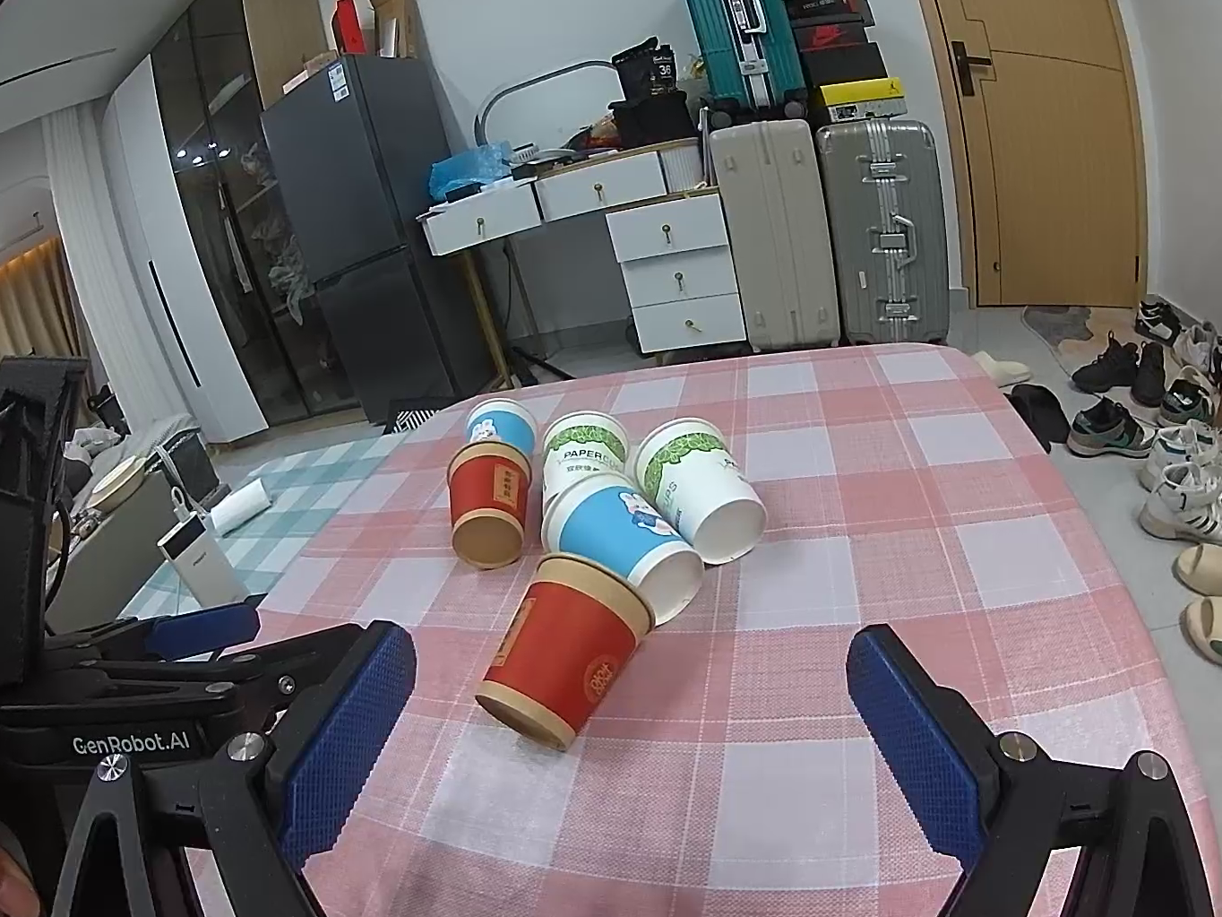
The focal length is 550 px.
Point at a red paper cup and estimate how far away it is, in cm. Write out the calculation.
Position in the image: (578, 624)
Edges: (511, 624), (614, 676)
Size in the image = √((614 − 511)² + (676 − 624)²) = 115 px
Actual size ≈ 5.8 cm
Distance from the camera = focal length × actual size ÷ size in the image = 550 × 5.8 ÷ 115 = 27.7 cm
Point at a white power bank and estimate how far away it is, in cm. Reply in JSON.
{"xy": [190, 548], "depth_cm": 52.1}
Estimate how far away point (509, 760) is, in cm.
26.3
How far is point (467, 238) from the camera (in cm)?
161.9
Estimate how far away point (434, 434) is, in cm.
67.4
